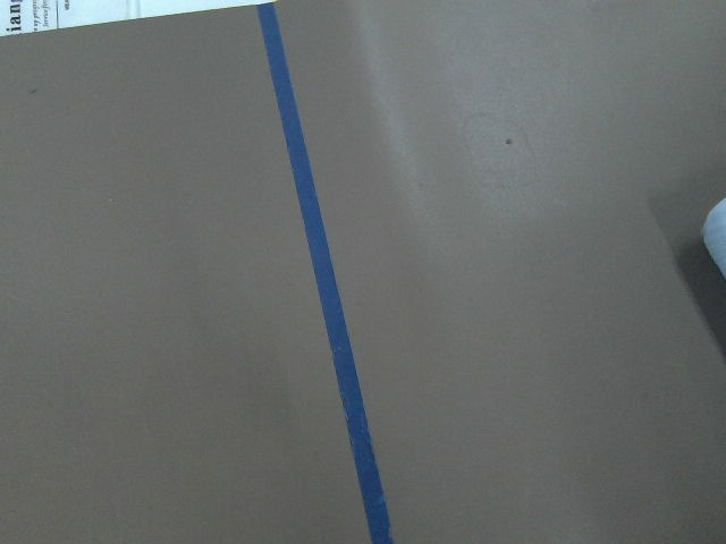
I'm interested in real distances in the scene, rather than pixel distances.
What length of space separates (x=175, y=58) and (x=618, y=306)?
28.6cm

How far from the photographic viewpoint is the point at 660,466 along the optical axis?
0.264m

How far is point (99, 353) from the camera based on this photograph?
25.7 cm

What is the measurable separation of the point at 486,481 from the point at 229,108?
24.1cm

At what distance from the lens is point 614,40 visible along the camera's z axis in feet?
1.101

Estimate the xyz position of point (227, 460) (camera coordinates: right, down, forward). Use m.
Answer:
(-0.064, 0.087, 0.248)

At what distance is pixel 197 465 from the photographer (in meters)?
0.246

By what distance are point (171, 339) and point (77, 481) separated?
0.075 meters

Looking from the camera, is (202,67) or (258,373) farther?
(202,67)

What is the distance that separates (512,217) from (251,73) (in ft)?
0.562

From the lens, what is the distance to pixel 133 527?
0.776 ft

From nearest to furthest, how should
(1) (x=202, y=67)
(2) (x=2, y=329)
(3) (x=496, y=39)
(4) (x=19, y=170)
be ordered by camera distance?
(2) (x=2, y=329)
(4) (x=19, y=170)
(1) (x=202, y=67)
(3) (x=496, y=39)

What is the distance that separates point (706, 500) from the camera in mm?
261

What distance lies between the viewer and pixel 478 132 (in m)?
0.308

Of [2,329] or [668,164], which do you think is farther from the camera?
[668,164]

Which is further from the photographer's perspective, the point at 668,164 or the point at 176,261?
the point at 668,164

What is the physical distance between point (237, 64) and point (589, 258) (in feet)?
0.752

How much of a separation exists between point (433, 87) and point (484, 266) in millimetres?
114

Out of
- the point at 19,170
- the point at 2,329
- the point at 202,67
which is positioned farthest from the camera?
the point at 202,67

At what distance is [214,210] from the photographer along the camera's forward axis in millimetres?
282

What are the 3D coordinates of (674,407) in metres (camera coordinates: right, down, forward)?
(0.161, 0.069, 0.272)

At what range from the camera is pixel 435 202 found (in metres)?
0.294

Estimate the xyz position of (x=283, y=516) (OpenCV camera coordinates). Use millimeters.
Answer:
(-37, 111, 243)
